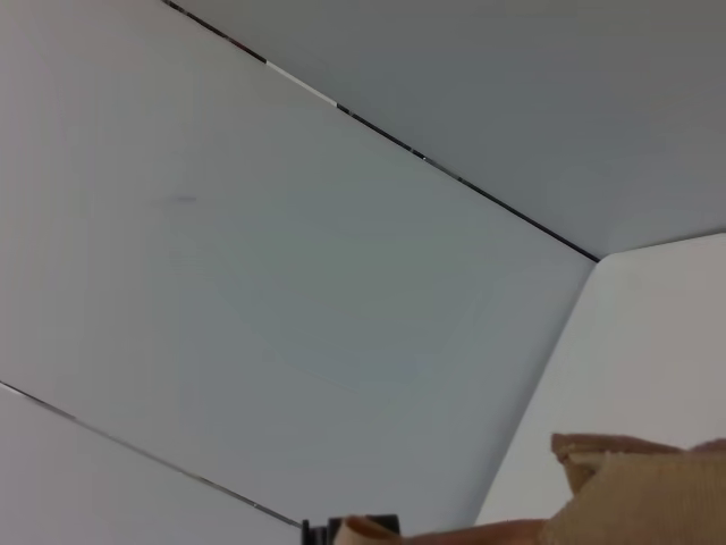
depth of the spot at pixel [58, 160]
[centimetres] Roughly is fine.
66 centimetres
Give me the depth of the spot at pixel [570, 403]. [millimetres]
670 millimetres
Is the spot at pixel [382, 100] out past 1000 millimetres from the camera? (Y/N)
N
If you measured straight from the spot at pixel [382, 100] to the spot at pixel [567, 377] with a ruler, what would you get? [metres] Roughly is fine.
0.33 metres
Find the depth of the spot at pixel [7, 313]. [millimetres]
649 millimetres
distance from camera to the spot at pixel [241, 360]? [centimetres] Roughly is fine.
69 centimetres
